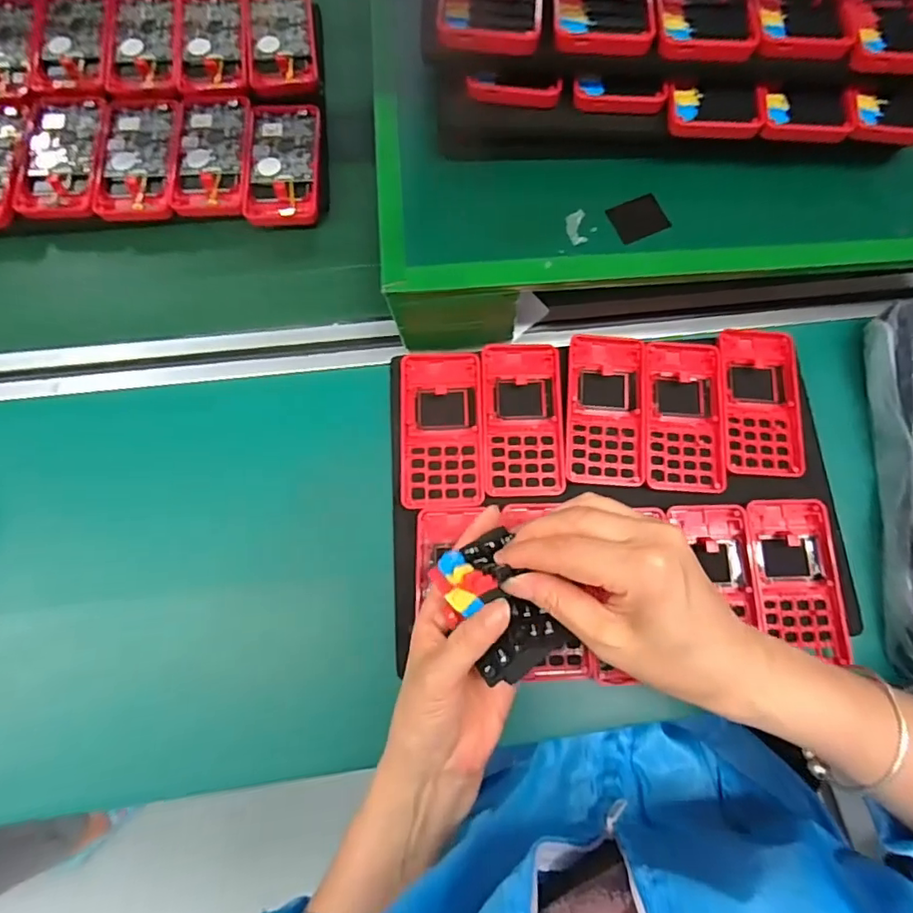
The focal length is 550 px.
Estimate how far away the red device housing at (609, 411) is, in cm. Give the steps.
Opposite edges: (605, 336), (605, 486)
Real size ≈ 11.9 cm
Size in the image = 486 - 336 = 150 px
Depth = focal length · real size / size in the image = 550 · 11.9 / 150 = 43.6 cm
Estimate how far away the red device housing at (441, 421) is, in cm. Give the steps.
Opposite edges: (437, 353), (442, 509)
Real size ≈ 12.2 cm
Size in the image = √((442 - 437)² + (509 - 353)²) = 156 px
Depth = focal length · real size / size in the image = 550 · 12.2 / 156 = 43.0 cm
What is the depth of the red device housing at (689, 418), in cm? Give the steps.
Opposite edges: (680, 343), (686, 492)
Real size ≈ 11.9 cm
Size in the image = √((686 - 680)² + (492 - 343)²) = 149 px
Depth = focal length · real size / size in the image = 550 · 11.9 / 149 = 43.9 cm
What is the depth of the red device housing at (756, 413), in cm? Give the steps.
Opposite edges: (757, 330), (766, 476)
Real size ≈ 11.9 cm
Size in the image = √((766 - 757)² + (476 - 330)²) = 146 px
Depth = focal length · real size / size in the image = 550 · 11.9 / 146 = 44.8 cm
